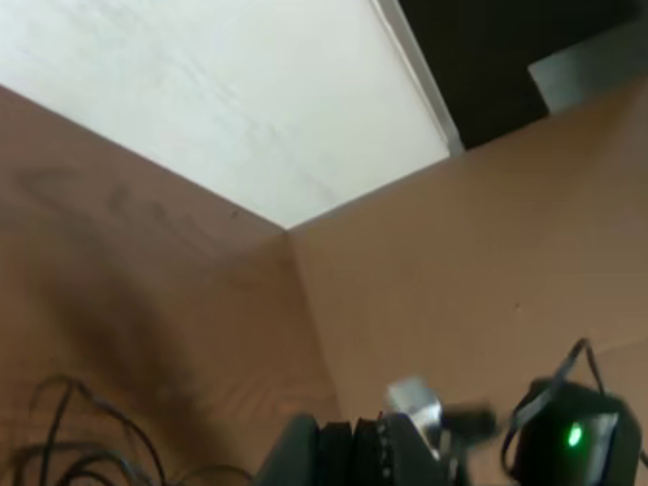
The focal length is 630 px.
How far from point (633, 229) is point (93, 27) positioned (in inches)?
34.19

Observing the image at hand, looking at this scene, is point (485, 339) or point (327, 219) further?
point (327, 219)

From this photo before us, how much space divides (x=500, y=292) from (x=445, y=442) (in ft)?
2.487

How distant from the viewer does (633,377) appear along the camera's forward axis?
98.2 centimetres

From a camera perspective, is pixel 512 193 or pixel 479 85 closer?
pixel 479 85

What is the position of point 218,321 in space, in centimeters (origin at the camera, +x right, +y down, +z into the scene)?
(-14.1, 10.5, 85.2)

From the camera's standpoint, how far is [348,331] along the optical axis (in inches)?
46.28

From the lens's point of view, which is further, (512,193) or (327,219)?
(327,219)

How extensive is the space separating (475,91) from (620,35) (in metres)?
0.252

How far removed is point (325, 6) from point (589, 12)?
1.529ft

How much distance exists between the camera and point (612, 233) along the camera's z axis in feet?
3.378

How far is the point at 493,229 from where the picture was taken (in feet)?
3.644

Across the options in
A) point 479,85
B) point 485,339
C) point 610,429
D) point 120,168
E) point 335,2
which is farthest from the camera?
point 485,339

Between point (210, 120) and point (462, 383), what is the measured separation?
0.621 metres

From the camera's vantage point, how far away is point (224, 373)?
81.1 cm

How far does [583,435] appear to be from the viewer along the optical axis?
384 millimetres

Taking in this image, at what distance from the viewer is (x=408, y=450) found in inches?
3.05

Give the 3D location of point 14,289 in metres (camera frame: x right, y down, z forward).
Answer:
(-0.262, 0.039, 0.537)

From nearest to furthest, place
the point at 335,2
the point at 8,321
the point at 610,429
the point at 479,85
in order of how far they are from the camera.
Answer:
the point at 610,429, the point at 8,321, the point at 335,2, the point at 479,85

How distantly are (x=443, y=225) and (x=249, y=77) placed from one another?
0.532 meters

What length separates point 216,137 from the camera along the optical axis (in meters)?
0.852

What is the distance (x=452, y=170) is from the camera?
3.812 ft

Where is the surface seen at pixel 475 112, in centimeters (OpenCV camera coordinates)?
(26.7, -22.9, 107.9)
